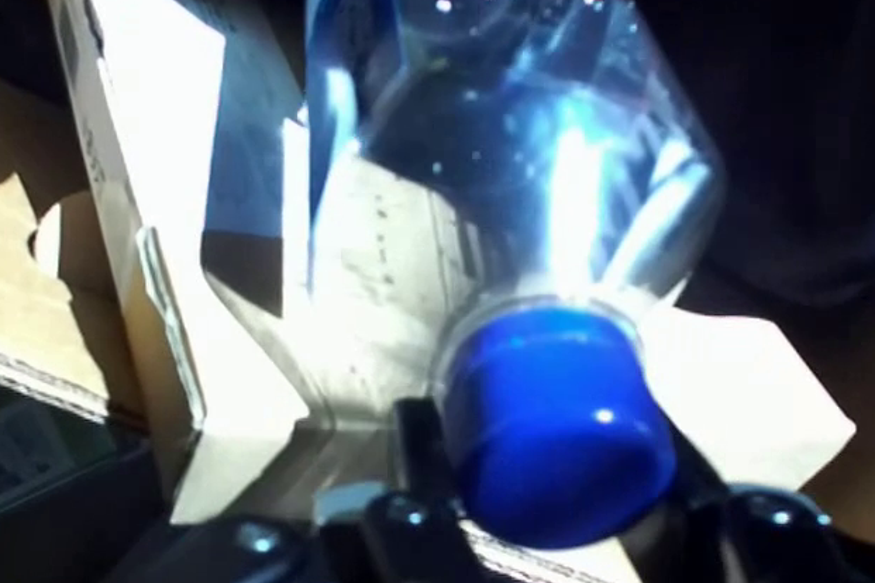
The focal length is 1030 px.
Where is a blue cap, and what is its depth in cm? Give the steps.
Position in the image: (558, 441)
Opposite edges: (514, 311), (591, 541)
Apparent span = √((591 − 514)² + (541 − 311)²) = 243 px
Physical span ≈ 3.4 cm
Depth = focal length × physical span ÷ apparent span = 1030 × 3.4 ÷ 243 = 14.4 cm
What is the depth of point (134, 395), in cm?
20.5
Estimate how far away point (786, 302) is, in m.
0.26
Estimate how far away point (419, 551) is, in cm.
11.8
